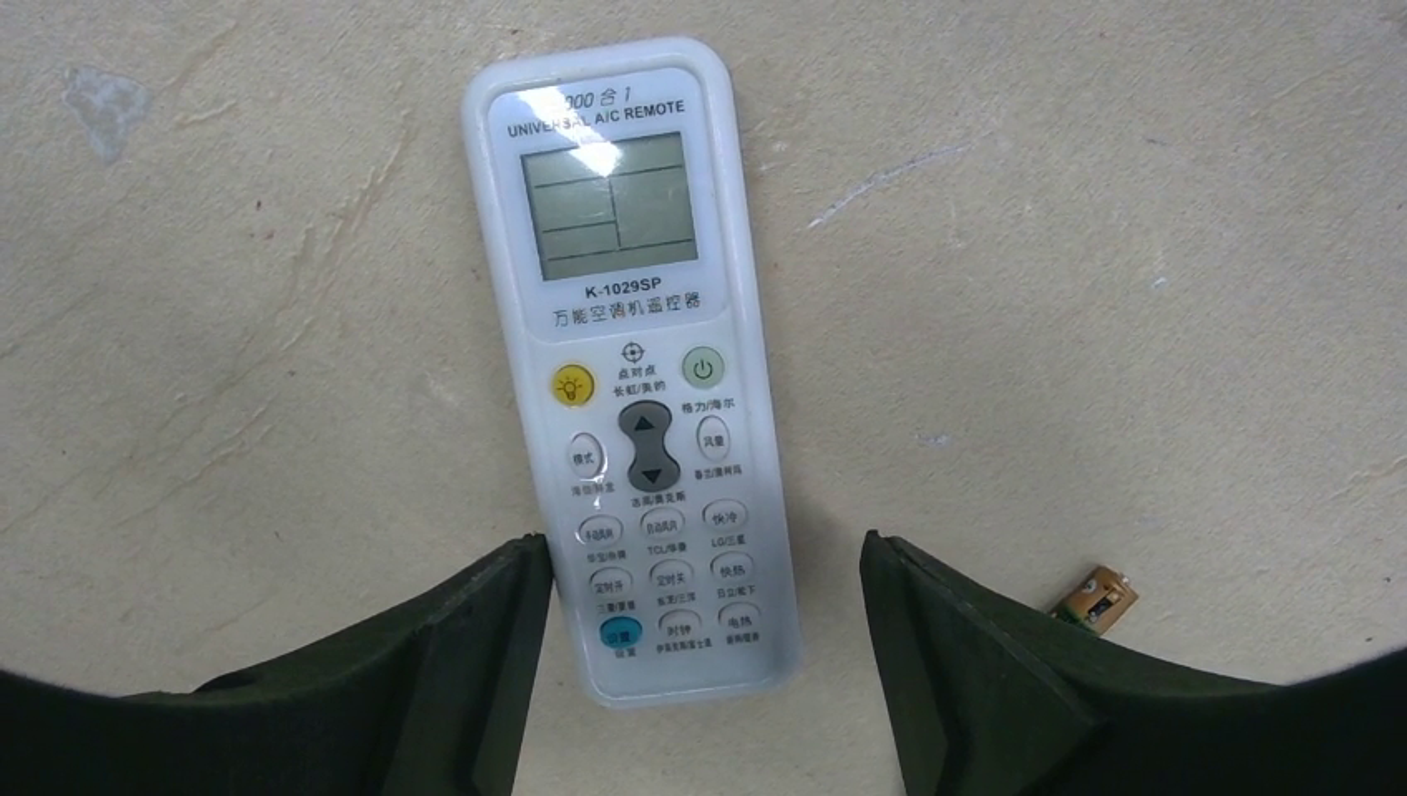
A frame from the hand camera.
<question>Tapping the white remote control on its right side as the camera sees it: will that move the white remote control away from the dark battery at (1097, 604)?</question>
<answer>yes</answer>
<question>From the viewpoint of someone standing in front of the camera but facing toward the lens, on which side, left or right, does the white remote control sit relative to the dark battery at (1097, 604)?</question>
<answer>right</answer>
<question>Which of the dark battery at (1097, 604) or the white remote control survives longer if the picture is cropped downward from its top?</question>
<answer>the dark battery</answer>
